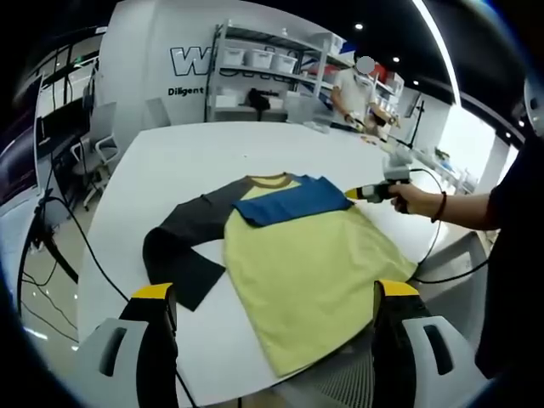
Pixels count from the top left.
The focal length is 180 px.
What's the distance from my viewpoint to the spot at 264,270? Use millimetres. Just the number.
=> 270
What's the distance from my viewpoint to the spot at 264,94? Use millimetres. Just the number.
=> 2572
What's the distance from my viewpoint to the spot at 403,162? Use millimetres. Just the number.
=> 322
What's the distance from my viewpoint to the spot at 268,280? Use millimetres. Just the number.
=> 257
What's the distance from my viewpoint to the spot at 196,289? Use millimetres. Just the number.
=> 221
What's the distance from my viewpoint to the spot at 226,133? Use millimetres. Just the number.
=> 831
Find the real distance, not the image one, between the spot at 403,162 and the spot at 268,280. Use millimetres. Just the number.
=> 368
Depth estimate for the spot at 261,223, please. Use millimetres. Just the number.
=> 352
